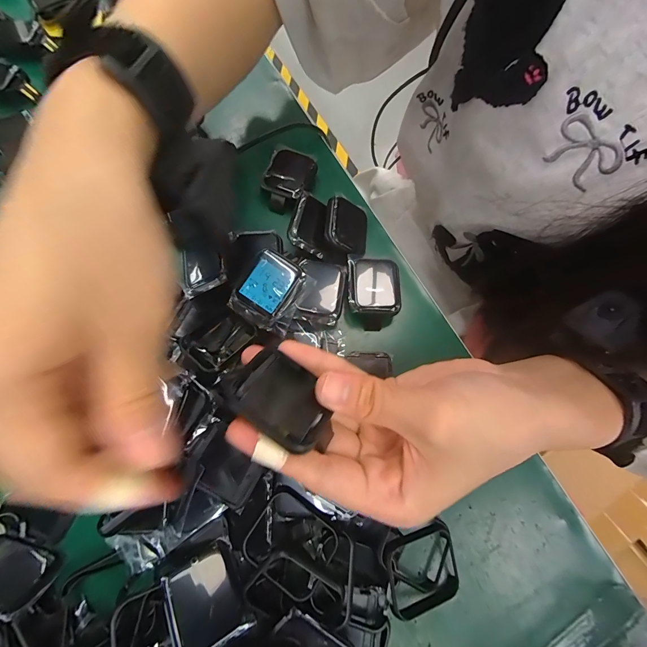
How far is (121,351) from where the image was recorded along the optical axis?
0.355 ft

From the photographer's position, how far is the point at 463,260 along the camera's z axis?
295 mm

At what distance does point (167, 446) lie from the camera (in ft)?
0.386

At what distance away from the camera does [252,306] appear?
210 mm

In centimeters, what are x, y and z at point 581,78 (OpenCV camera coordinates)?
(12.4, -11.8, 15.7)

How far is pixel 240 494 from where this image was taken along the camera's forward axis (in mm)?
171

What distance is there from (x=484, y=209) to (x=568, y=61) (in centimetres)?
8.6

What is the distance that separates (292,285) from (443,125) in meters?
0.198

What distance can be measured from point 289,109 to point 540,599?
1.367ft

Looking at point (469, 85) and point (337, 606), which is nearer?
point (337, 606)

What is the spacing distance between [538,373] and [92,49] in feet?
0.777

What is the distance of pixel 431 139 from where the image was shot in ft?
0.968

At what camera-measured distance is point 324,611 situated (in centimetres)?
16.1

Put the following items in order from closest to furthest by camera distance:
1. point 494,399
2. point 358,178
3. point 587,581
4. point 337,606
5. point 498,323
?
point 494,399 → point 337,606 → point 587,581 → point 498,323 → point 358,178

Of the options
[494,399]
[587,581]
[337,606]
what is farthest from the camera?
[587,581]

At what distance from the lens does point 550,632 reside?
181 millimetres

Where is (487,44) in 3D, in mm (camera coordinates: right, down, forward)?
(90, -154, 180)

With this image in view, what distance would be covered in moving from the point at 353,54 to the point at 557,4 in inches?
5.60

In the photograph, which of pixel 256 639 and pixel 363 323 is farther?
pixel 363 323

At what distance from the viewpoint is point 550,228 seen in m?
0.198

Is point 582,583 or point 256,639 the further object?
point 582,583

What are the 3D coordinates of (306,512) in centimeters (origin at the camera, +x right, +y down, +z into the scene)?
(-0.9, 10.4, 17.9)

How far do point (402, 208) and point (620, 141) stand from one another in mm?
243
